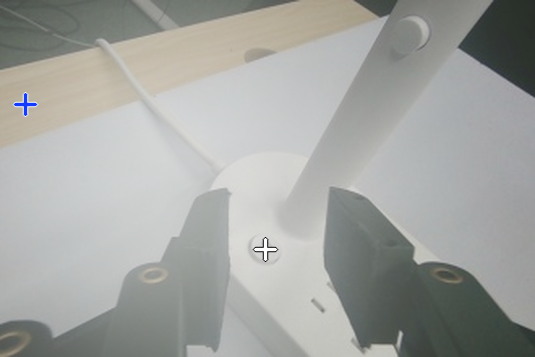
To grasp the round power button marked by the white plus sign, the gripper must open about 1.6 centimetres.
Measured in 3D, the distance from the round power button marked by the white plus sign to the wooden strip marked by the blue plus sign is 21.7 centimetres.
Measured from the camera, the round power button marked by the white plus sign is 17.3 centimetres away.
